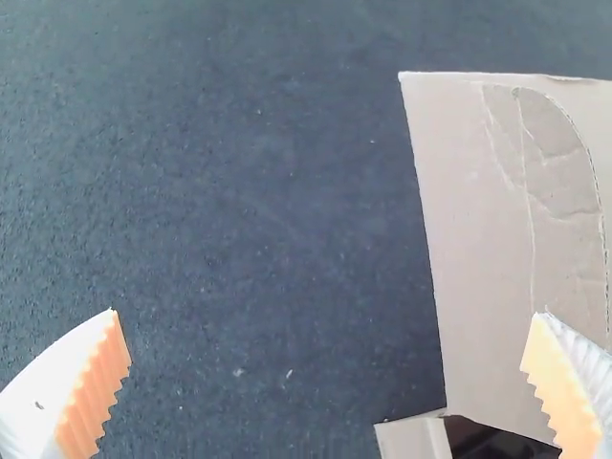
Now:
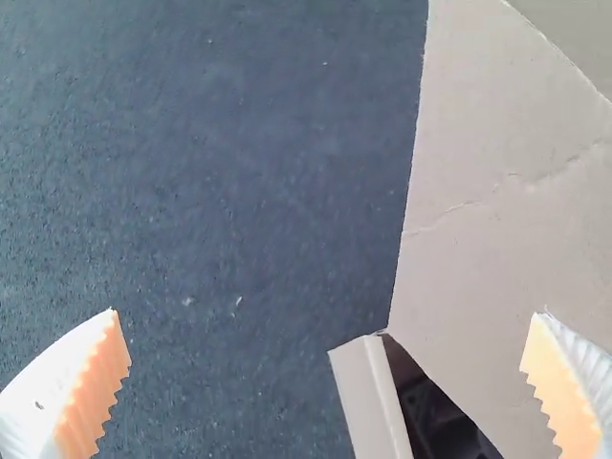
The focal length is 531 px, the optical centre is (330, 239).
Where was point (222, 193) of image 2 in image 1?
[273, 268]
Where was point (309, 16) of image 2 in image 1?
[354, 91]
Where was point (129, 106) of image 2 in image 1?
[177, 173]
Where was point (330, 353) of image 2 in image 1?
[377, 425]
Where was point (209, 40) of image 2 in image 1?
[257, 111]
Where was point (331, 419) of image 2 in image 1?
out of view
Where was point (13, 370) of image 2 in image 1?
hidden
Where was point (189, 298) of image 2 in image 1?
[240, 369]
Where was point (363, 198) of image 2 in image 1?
[408, 276]
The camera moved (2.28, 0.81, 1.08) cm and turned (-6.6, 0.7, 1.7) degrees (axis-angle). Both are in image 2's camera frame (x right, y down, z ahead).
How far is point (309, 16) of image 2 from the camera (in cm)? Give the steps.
Match in image 1: (354, 91)
Lens distortion: too large to triangulate
Estimated depth ≈ 32.1 cm
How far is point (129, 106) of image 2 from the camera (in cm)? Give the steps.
Match in image 1: (177, 173)
Lens distortion: too large to triangulate
Estimated depth ≈ 28.2 cm
